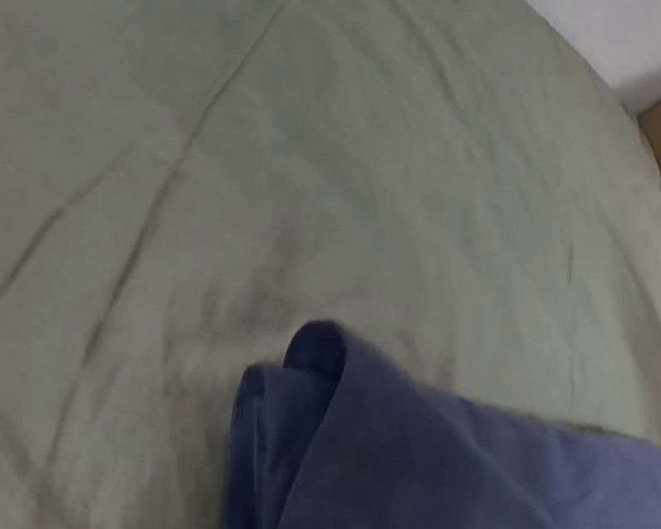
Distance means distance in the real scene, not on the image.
The direct distance between point column 324, row 233 and point column 298, row 184 works out to 2.5 centimeters.
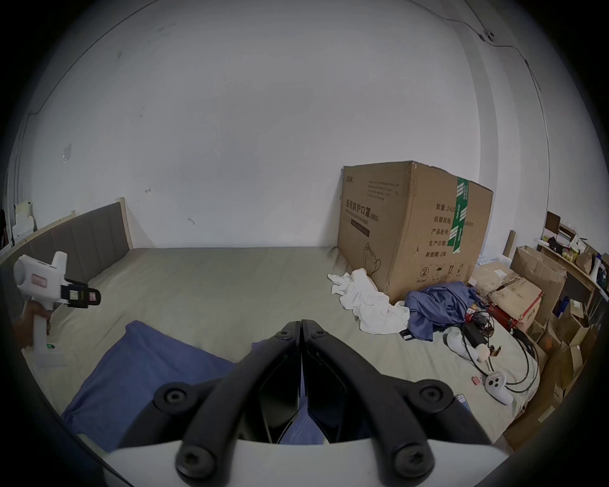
The direct distance between point column 167, row 157 and point column 187, row 228 works out to 48.1 centimeters.
